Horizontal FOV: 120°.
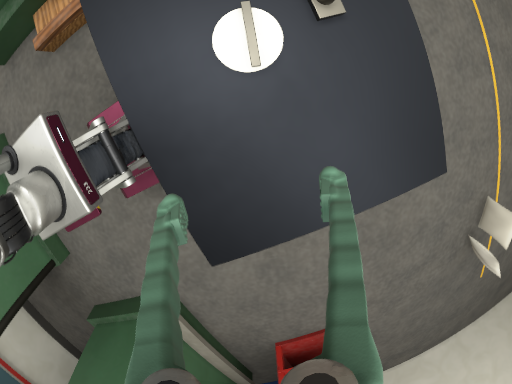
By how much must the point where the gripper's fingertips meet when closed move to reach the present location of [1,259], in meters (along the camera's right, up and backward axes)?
(-0.473, -0.124, -0.090)

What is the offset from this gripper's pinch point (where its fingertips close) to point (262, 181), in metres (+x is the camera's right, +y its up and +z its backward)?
(0.022, 0.032, -0.522)

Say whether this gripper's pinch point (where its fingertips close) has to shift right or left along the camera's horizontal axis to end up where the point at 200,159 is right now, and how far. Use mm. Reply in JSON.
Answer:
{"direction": "left", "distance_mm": 152}

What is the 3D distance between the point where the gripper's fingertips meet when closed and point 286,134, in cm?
50.3

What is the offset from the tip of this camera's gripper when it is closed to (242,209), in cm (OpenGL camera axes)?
(-3.7, -5.0, -55.6)

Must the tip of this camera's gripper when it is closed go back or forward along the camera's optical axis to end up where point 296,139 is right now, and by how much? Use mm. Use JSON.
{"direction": "forward", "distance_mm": 476}

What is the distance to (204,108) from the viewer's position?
2.003 ft

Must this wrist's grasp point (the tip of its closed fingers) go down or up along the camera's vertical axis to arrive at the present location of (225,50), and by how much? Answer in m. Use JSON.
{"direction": "up", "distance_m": 0.358}

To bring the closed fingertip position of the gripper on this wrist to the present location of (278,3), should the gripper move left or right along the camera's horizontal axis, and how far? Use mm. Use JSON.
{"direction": "right", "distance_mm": 62}

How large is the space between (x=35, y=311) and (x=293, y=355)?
11.851 ft

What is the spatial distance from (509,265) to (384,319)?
241.6 cm

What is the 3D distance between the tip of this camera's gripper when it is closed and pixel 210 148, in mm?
511

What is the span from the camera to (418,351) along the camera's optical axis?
8.896 ft

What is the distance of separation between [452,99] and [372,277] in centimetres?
161.9

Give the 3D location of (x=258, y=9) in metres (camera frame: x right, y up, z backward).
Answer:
(0.006, 0.463, -0.499)

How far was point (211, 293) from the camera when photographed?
1915 mm

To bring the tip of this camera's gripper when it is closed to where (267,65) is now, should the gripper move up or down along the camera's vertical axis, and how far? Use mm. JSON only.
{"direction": "up", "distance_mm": 323}

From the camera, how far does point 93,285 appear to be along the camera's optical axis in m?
1.917

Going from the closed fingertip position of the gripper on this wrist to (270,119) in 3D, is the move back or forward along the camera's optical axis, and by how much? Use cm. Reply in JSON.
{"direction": "forward", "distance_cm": 45.3}

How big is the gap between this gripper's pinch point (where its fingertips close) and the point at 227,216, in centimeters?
57.6
